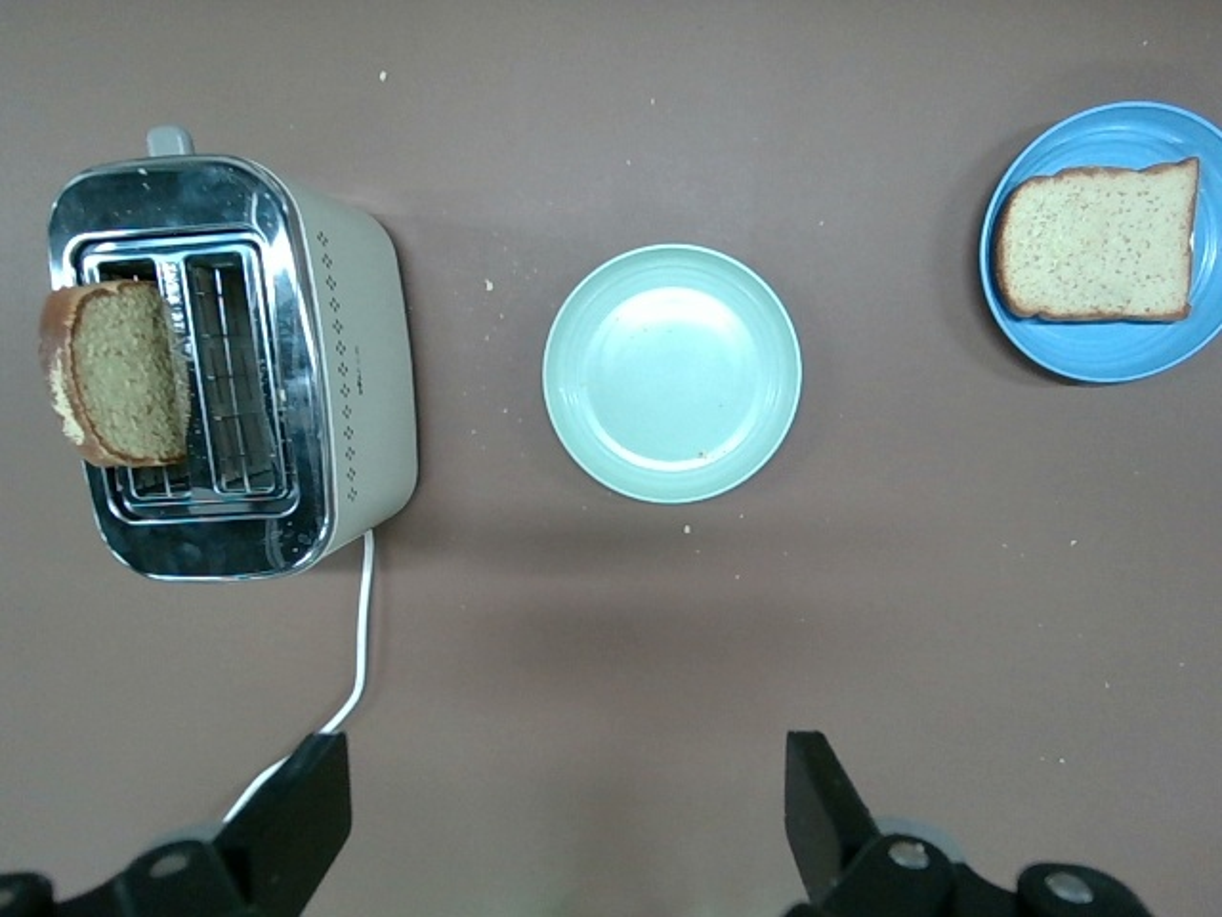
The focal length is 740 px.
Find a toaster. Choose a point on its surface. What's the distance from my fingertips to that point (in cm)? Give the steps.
Where the fingertips would meet: at (570, 746), depth ≈ 16.4 cm
Toaster: at (277, 277), depth ≈ 42.0 cm
Forward = object depth - fingertip depth = 42.0 - 16.4 = 25.6 cm
Right of the fingertips ≈ -18.3 cm
Down from the fingertips ≈ -17.0 cm
Straight-line distance = √(forward² + right² + down²) = √(25.6² + (-18.3)² + (-17.0)²) = 35.8 cm
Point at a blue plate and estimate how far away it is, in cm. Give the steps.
Location: (1135, 134)
Edges: (1100, 107), (1100, 381)
Span in pixels = 381 - 107 = 274 px
Physical span ≈ 19.8 cm
Depth = focal length · physical span / span in pixels = 740 · 19.8 / 274 = 53.5 cm
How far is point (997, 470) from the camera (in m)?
0.594
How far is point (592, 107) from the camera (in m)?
0.567
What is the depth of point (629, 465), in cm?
59.7
